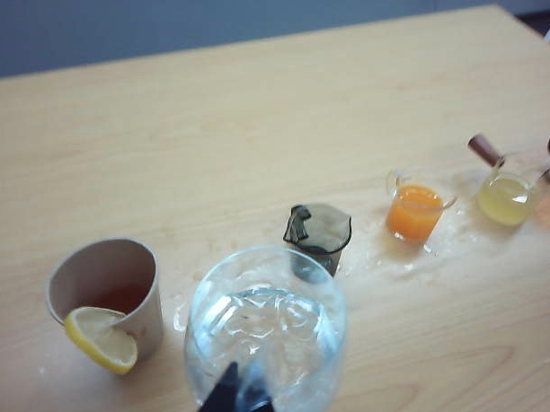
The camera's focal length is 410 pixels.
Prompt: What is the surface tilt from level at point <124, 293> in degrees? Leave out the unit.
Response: 67

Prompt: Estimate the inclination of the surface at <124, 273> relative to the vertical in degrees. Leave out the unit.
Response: 6

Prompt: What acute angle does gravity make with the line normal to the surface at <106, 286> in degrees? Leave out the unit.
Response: 82

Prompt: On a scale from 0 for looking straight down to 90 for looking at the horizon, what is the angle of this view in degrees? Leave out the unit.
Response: 40

